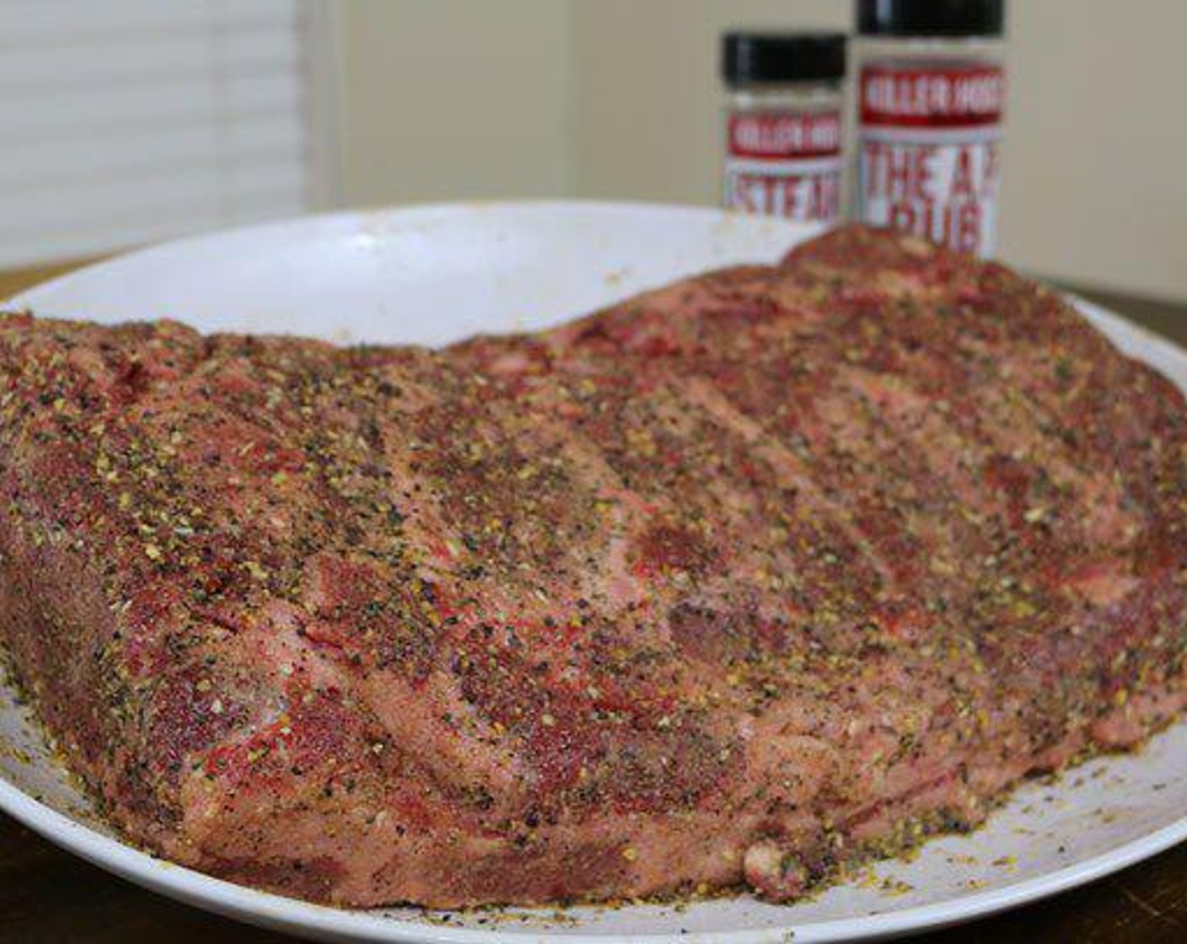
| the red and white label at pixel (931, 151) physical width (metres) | 0.055 |
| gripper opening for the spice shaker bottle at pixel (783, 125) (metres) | 0.046 |
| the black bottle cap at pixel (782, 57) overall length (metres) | 0.048 |
